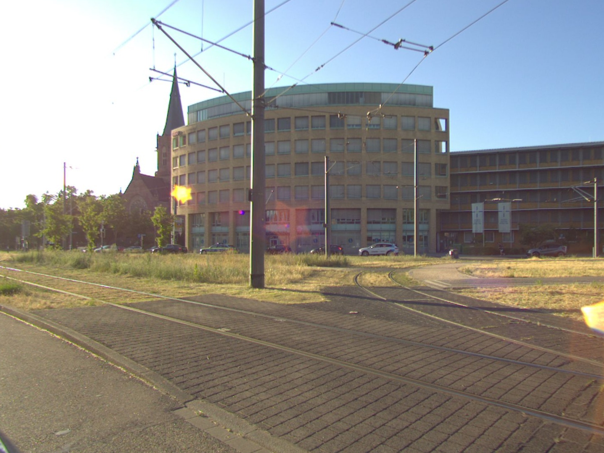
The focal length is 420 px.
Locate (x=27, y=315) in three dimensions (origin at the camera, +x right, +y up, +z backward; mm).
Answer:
(-5466, -1739, -8798)

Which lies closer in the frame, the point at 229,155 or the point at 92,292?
the point at 92,292

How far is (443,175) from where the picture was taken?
69863 millimetres

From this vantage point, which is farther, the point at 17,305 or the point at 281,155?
the point at 281,155

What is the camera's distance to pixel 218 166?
2806 inches

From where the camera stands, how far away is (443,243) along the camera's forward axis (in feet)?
230

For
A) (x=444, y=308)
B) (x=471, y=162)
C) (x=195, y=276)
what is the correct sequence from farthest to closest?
1. (x=471, y=162)
2. (x=195, y=276)
3. (x=444, y=308)

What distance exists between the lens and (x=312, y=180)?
6467cm

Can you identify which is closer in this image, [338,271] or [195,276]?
[195,276]

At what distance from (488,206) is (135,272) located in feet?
201

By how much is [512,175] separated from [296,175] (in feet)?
114

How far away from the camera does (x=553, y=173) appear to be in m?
63.2

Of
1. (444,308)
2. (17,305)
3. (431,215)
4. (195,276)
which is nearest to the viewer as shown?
(444,308)

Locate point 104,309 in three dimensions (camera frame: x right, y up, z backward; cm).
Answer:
(-443, -181, -978)

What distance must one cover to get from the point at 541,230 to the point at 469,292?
158 ft

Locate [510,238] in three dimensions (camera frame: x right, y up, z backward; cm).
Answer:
(2849, -156, -5520)

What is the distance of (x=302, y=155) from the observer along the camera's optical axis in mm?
65193

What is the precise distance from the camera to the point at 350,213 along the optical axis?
2525 inches

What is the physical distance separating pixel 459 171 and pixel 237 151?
37.1 meters

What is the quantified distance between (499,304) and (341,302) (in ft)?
12.2

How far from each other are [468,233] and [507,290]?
197 ft

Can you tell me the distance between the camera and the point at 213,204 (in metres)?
72.0

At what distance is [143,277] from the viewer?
18.5m
